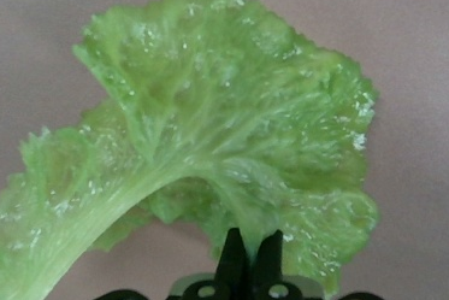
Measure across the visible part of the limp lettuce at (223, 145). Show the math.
Actual span ~ 12.0 cm
Edge pixels: (11, 175), (369, 126)
Span in the image = sqrt((369 - 11)**2 + (175 - 126)**2) = 361 px
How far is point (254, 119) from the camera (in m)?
0.145
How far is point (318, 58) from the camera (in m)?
0.153
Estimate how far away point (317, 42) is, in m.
0.202
